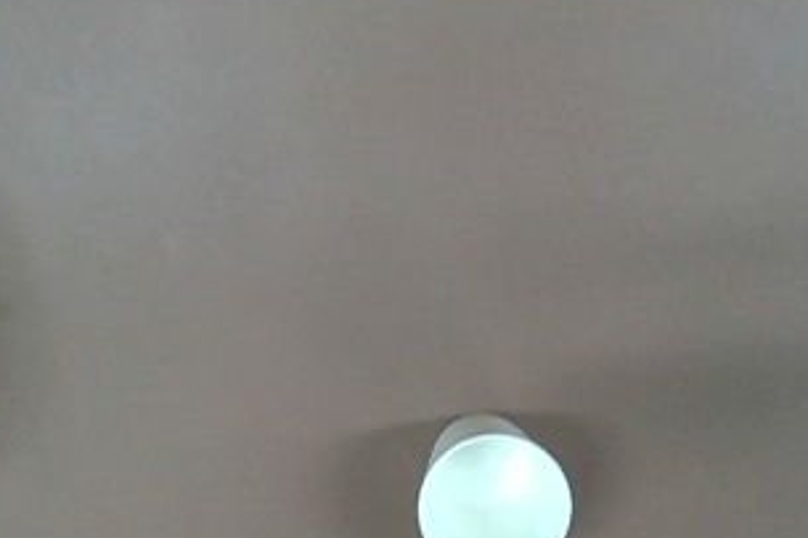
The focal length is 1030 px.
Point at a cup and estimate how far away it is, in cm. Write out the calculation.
Location: (494, 504)
Edge pixels: (424, 478), (567, 526)
Apparent span = √((567 − 424)² + (526 − 478)²) = 151 px
True span ≈ 7.5 cm
Depth = focal length × true span / apparent span = 1030 × 7.5 / 151 = 51.2 cm
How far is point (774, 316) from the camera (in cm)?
59.1
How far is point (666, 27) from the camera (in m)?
0.573
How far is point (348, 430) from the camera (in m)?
0.597
